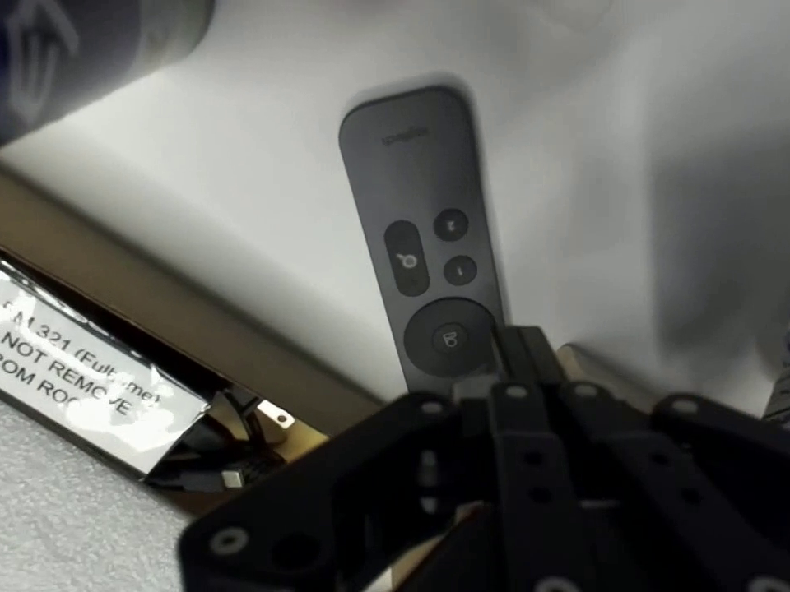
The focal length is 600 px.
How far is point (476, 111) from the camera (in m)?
0.21
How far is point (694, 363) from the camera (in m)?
0.27
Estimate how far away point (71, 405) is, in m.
0.21
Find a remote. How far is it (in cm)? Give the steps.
Location: (411, 178)
Edges: (370, 257), (488, 225)
Span in pixels = √((488 − 370)² + (257 − 225)²) = 122 px
True span ≈ 4.7 cm
Distance = focal length × true span / span in pixels = 600 × 4.7 / 122 = 23.1 cm
